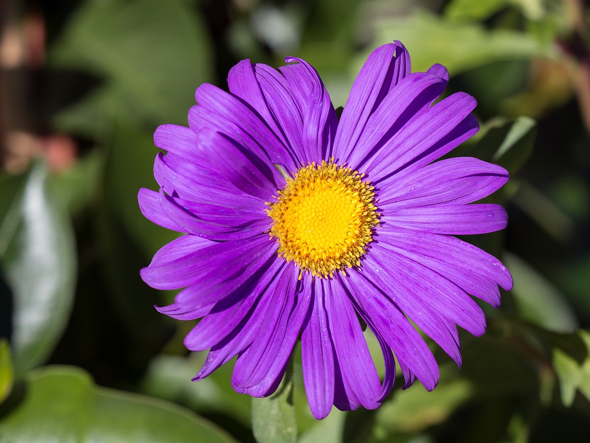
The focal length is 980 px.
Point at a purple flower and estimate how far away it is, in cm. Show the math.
Location: (324, 227)
Edge pixels: (139, 199), (504, 267)
Size in pixels = sqrt((504 - 139)**2 + (267 - 199)**2) = 371 px
Real size ~ 4.1 cm
Distance = focal length * real size / size in pixels = 980 * 4.1 / 371 = 10.8 cm
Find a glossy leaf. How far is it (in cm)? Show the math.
Location: (4, 267)
Edge pixels: (2, 174), (16, 372)
Size in pixels = sqrt((16 - 2)**2 + (372 - 174)**2) = 198 px
Real size ~ 3.0 cm
Distance = focal length * real size / size in pixels = 980 * 3.0 / 198 = 14.8 cm
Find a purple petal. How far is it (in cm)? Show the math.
Location: (318, 355)
Edge pixels: (316, 278), (321, 418)
Size in pixels = sqrt((321 - 316)**2 + (418 - 278)**2) = 140 px
Real size ~ 1.5 cm
Distance = focal length * real size / size in pixels = 980 * 1.5 / 140 = 10.5 cm
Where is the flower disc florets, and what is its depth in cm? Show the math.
Location: (323, 218)
Edge pixels: (306, 270), (341, 166)
Size in pixels = sqrt((341 - 306)**2 + (270 - 166)**2) = 110 px
Real size ~ 1.3 cm
Distance = focal length * real size / size in pixels = 980 * 1.3 / 110 = 11.6 cm
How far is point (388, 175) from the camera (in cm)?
11.7
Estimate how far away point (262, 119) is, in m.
0.109
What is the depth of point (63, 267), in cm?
15.0
